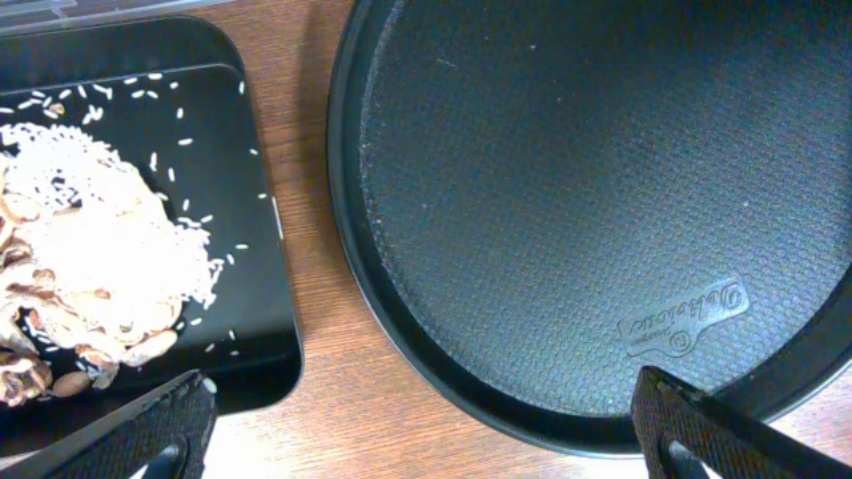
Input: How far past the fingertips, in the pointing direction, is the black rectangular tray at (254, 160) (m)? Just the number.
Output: 0.161
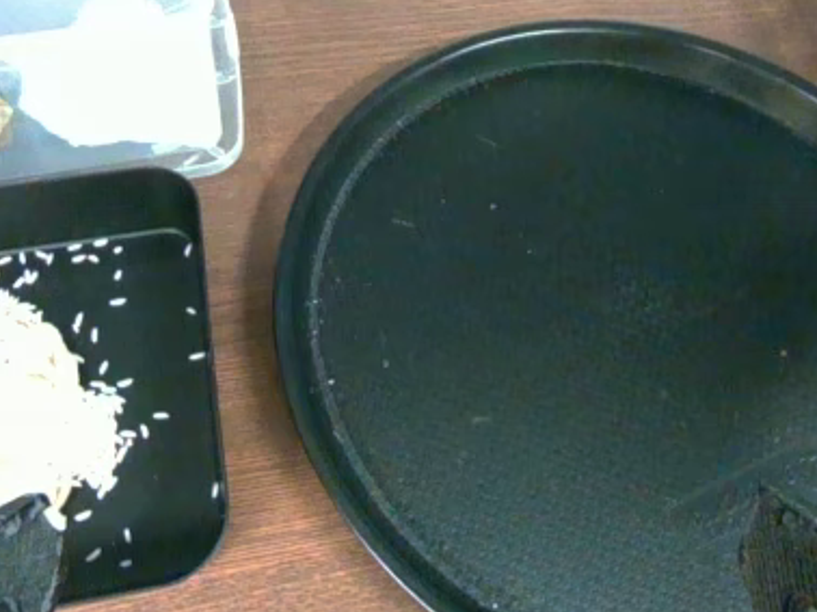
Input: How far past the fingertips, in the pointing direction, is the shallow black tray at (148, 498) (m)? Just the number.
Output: 0.157
